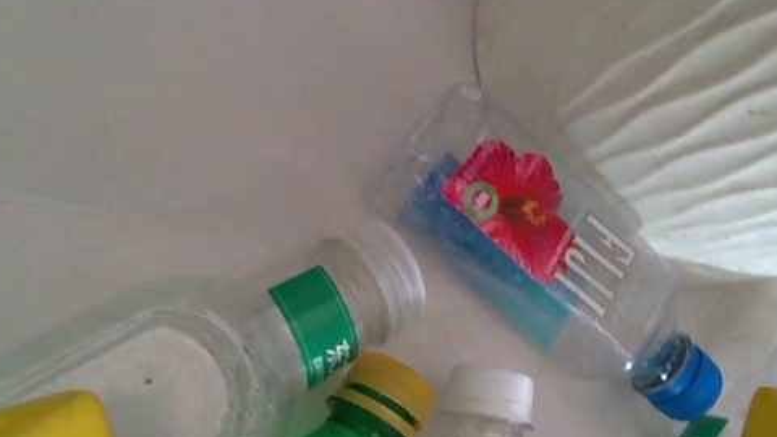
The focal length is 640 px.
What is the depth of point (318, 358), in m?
0.188
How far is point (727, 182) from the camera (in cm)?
21.5
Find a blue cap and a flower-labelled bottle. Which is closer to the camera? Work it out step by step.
Blue cap: pixel (690, 394), depth ~ 25.0 cm
Flower-labelled bottle: pixel (534, 235), depth ~ 22.5 cm
Depths: 22.5 < 25.0
Closer: flower-labelled bottle
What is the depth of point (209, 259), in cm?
22.4
